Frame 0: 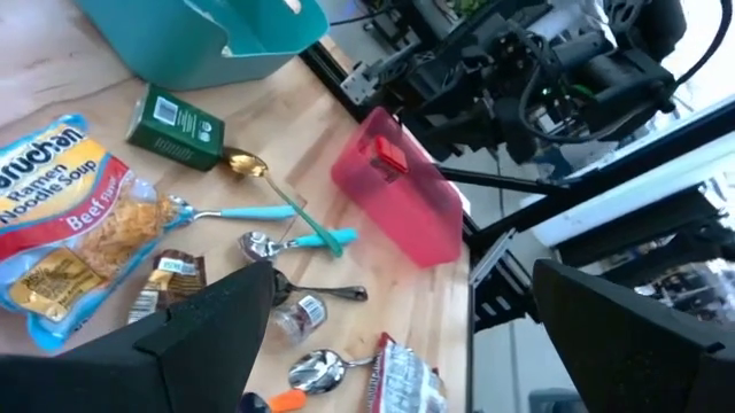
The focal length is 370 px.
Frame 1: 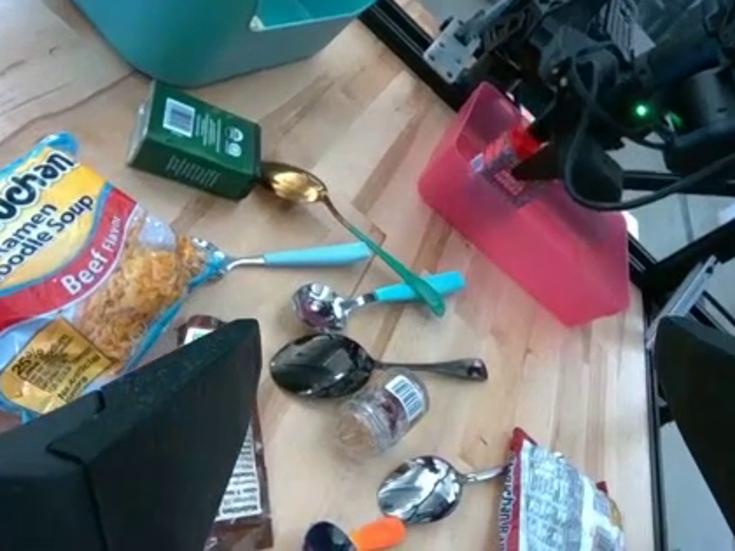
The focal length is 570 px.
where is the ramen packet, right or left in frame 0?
left
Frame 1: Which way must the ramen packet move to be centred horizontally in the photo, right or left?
right
